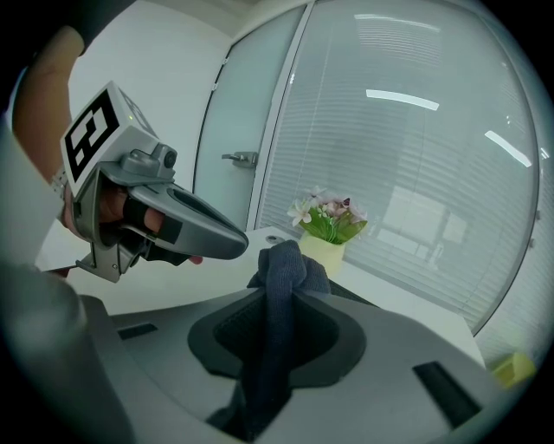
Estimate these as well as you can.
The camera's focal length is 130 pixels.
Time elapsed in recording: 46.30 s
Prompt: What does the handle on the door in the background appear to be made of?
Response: Silver-coloured metal

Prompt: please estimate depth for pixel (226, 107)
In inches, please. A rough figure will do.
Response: 28

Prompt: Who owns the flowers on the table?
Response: The photo does not show who owns the flowers, so this cannot be determined.

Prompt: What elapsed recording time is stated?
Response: The stated elapsed recording time is 46.30 s.

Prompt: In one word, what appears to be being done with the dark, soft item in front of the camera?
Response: Grasping

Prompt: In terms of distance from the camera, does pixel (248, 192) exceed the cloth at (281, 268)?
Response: Yep

